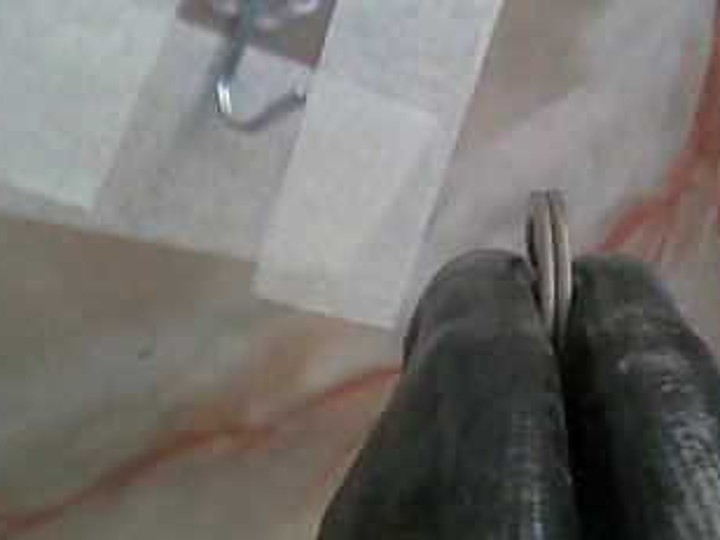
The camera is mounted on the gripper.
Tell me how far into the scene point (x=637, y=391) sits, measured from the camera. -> The depth is 6.7 centimeters.
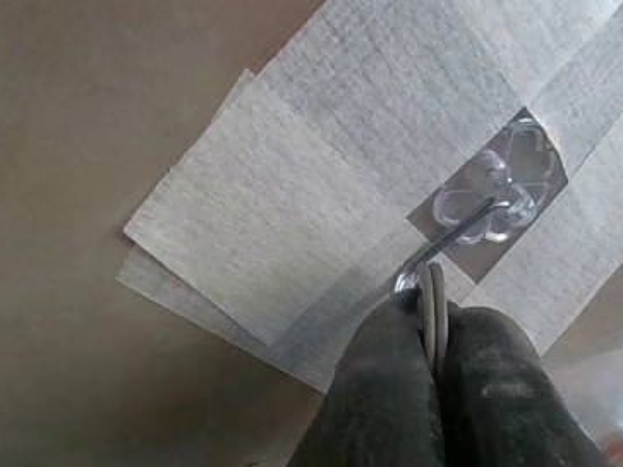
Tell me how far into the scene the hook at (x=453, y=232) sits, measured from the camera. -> The depth is 12.3 centimeters.
